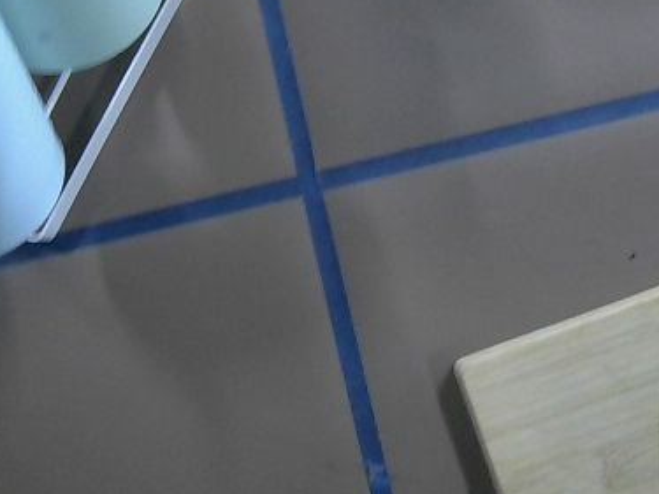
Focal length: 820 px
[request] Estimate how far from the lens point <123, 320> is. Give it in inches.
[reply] Maybe 14.6 inches.
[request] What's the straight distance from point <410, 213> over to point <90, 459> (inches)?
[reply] Close to 7.1 inches.
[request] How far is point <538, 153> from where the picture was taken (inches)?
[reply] Depth: 14.6 inches.
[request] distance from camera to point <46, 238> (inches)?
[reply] The depth is 14.5 inches.
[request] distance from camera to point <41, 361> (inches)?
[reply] The depth is 14.6 inches.
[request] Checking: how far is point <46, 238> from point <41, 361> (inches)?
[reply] Close to 2.2 inches.
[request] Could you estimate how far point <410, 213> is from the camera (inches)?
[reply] It's about 14.6 inches away.
